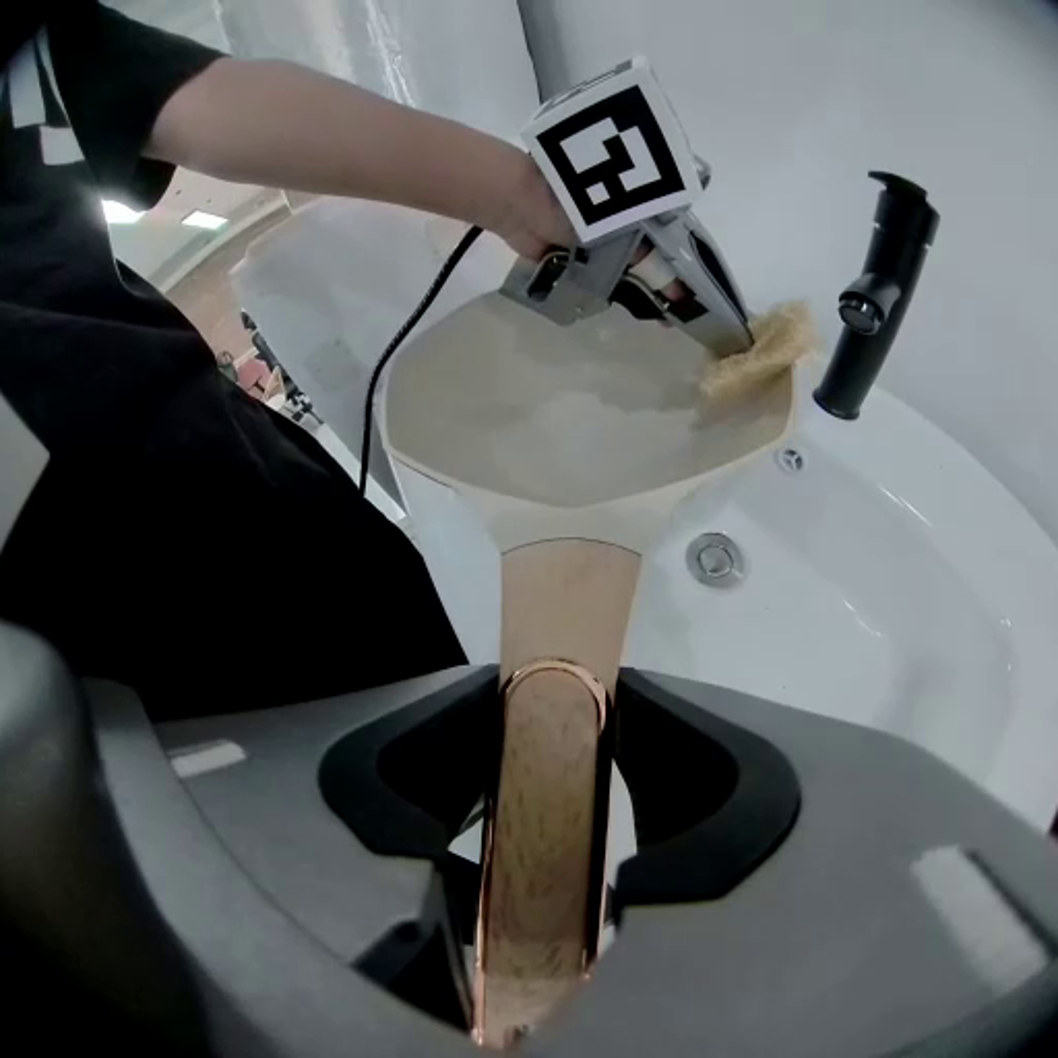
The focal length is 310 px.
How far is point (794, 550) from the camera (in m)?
0.240
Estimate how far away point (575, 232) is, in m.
0.127
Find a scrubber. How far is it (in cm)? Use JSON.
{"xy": [763, 354], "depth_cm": 17.2}
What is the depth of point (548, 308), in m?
0.197
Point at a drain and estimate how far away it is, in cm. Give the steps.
Position in the image: (718, 552)
Edge pixels: (694, 540), (737, 583)
Span in the image = √((737 - 694)² + (583 - 540)²) = 61 px
True span ≈ 5.5 cm
Distance from the camera = focal length · true span / span in the image = 310 · 5.5 / 61 = 28.0 cm
